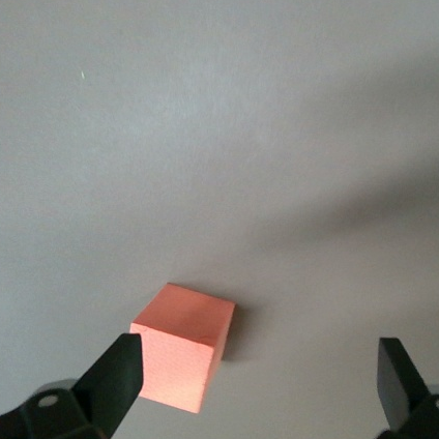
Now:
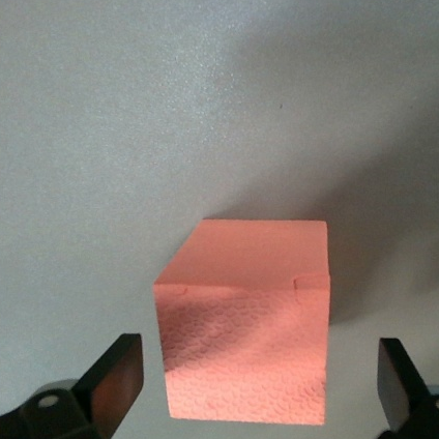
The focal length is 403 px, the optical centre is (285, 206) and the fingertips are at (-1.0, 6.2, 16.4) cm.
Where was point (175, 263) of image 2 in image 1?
[145, 311]
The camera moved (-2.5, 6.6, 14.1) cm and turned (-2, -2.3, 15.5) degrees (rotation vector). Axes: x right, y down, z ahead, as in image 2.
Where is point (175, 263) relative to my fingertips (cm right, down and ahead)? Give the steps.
In image 1: (145, 311)
Lens distortion: small
Without the rotation = (145, 311) rotated by (2, 2.3, -15.5) degrees = (194, 326)
Disparity in y = 326 − 263 = 63 px
Pixels from centre = 326 − 206 = 120 px
Depth = (focal length × move down − pixels from centre × move ahead) ÷ disparity = (403 × 6.6 − 120 × 14.1) ÷ 63 = (2659.8 − 1692) ÷ 63 = 967.8 ÷ 63 = 15.4 cm
Right of the camera = (x − centre x) × depth ÷ focal length = (175 − 285) × 15.4 ÷ 403 = -4.2 cm
Down from the camera = (y − centre y) × depth ÷ focal length = (263 − 206) × 15.4 ÷ 403 = 2.2 cm
Offset = (right, down, depth) − fingertips = (-4.2, 2.2, 15.4) − (-1.0, 6.2, 16.4) = (-3.2, -4.0, -1.0) cm
Between the fingers? no
